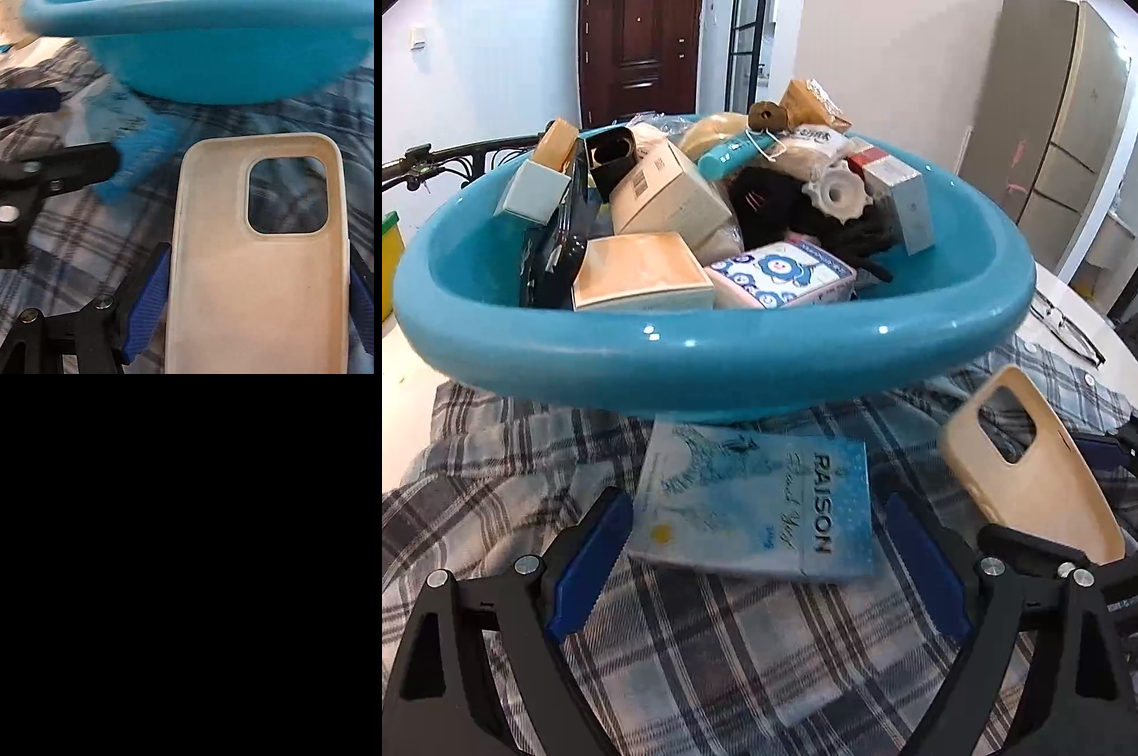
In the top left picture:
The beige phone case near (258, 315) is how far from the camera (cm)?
About 9.5 centimetres.
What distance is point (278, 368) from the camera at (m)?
Somewhere near 0.083 metres.
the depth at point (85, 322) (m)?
Its depth is about 0.072 metres.
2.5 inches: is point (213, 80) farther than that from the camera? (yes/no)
yes
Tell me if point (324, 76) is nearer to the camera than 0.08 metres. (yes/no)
no
